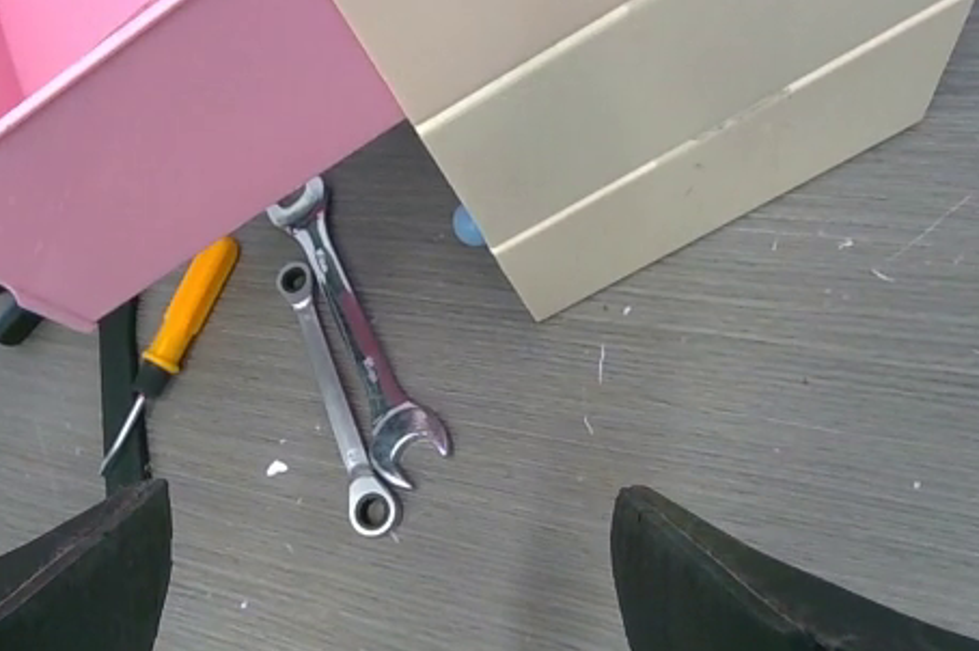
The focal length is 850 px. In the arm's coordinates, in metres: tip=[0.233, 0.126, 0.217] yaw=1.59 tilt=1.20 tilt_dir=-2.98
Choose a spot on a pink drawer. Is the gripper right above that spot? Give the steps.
Pink drawer: pixel (74, 74)
Spot straight below the gripper: (574, 593)
Error right in the picture ~ -0.054 m
Error up in the picture ~ 0.083 m
Picture right, in the arm's axes = (cos(yaw), sin(yaw)) = (cos(1.59), sin(1.59)) = (-0.019, 1.000)
Picture up, in the arm's axes = (-sin(yaw), cos(yaw)) = (-1.000, -0.019)
Move = error right * picture right + error up * picture up = -0.054 * (-0.019, 1.000) + 0.083 * (-1.000, -0.019) = (-0.082, -0.056) m
New position = tip + move = (0.233, 0.126) + (-0.082, -0.056) = (0.151, 0.070) m
Length of the move = sqrt((-0.082)**2 + (-0.056)**2) = 0.099 m
Lined up (within 0.02 m)? 0.099 >= 0.02, so no
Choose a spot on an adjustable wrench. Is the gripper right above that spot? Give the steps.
Adjustable wrench: pixel (371, 501)
Spot straight below the gripper: (574, 593)
Error right in the picture ~ -0.084 m
Error up in the picture ~ 0.042 m
Picture right, in the arm's axes = (cos(yaw), sin(yaw)) = (cos(1.59), sin(1.59)) = (-0.019, 1.000)
Picture up, in the arm's axes = (-sin(yaw), cos(yaw)) = (-1.000, -0.019)
Move = error right * picture right + error up * picture up = -0.084 * (-0.019, 1.000) + 0.042 * (-1.000, -0.019) = (-0.040, -0.085) m
New position = tip + move = (0.233, 0.126) + (-0.040, -0.085) = (0.193, 0.041) m
Length of the move = sqrt((-0.040)**2 + (-0.085)**2) = 0.094 m
Lined up (within 0.02 m)? 0.094 >= 0.02, so no
